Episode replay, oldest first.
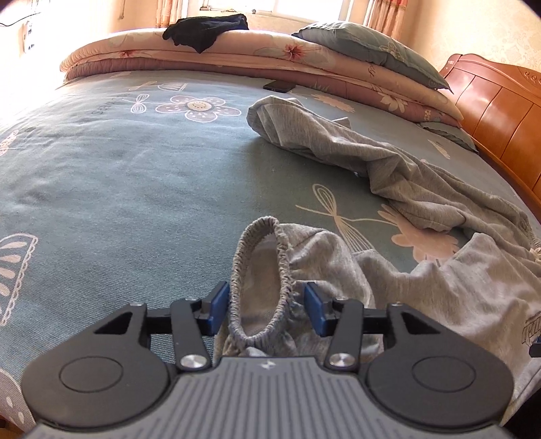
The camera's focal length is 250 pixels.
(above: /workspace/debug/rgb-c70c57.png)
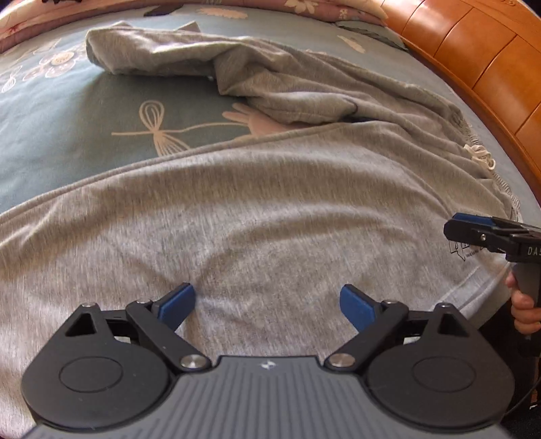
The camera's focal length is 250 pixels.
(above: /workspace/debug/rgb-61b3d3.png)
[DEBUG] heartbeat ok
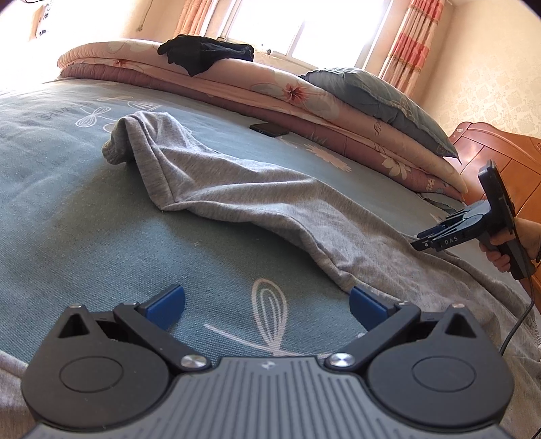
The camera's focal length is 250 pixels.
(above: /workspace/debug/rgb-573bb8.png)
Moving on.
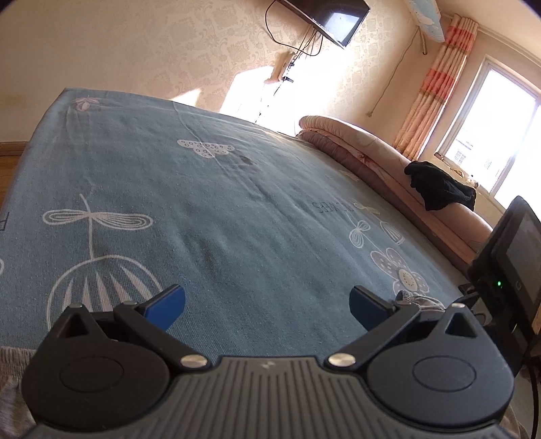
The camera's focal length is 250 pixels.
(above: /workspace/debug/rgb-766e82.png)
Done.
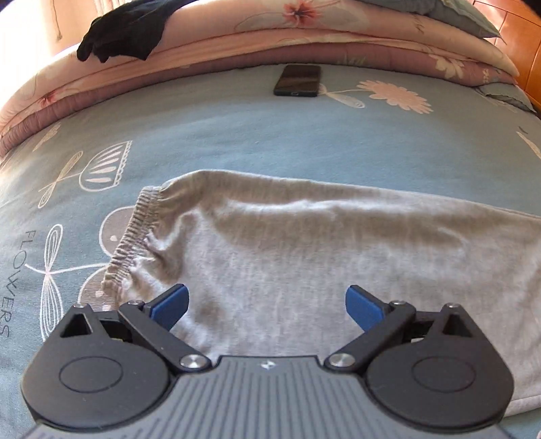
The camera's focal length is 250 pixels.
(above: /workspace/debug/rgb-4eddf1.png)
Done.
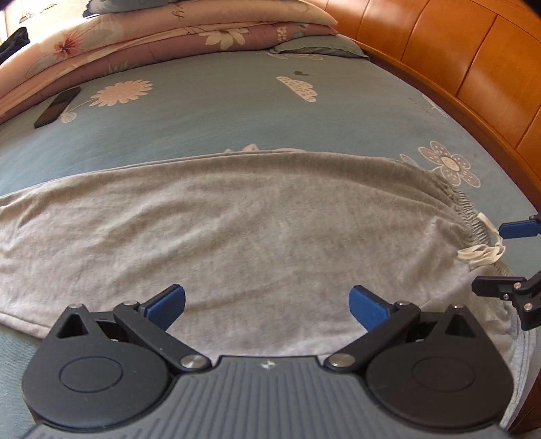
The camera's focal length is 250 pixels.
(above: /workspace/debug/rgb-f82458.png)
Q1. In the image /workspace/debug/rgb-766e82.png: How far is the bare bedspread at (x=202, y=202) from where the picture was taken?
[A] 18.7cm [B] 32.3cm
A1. B

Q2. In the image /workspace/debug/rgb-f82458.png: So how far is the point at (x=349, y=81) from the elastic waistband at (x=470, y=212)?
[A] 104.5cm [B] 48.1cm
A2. B

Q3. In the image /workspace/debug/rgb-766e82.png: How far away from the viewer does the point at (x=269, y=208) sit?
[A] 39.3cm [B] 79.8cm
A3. A

